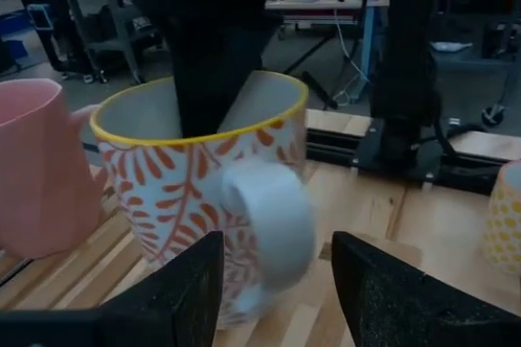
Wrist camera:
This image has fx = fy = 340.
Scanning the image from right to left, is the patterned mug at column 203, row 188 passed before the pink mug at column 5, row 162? Yes.
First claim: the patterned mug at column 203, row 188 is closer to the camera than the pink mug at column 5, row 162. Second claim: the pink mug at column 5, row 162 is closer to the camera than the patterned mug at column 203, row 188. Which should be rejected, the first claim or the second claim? The second claim.
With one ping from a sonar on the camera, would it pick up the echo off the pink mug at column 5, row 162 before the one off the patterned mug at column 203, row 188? No.
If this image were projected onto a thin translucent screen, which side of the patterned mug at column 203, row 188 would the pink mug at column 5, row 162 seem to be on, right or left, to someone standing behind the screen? Right.
